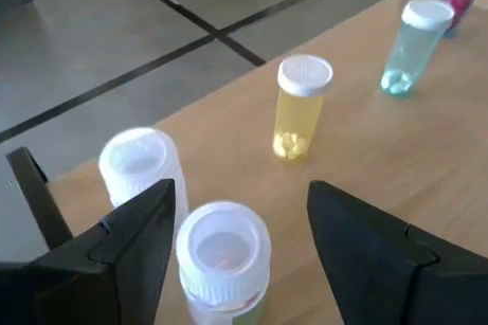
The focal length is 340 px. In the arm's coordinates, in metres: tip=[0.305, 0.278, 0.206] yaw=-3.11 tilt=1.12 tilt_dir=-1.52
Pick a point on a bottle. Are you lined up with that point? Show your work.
Bottle: at (305, 70)
Spot straight below the gripper: (248, 212)
Error right in the picture ≈ 0.034 m
Error up in the picture ≈ 0.081 m
Picture right, in the arm's axes = (cos(yaw), sin(yaw)) = (cos(-3.11), sin(-3.11)) = (-1.000, -0.032)
Picture up, in the arm's axes = (-sin(yaw), cos(yaw)) = (0.032, -1.000)
Move = error right × picture right + error up × picture up = 0.034 × (-1.000, -0.032) + 0.081 × (0.032, -1.000) = (-0.031, -0.082) m
Target = tip + move = (0.305, 0.278) + (-0.031, -0.082) = (0.274, 0.196) m
Distance to move = √((-0.031)² + (-0.082)²) = 0.088 m
Lined up (within 0.02 m)? 0.088 ≥ 0.02, so no
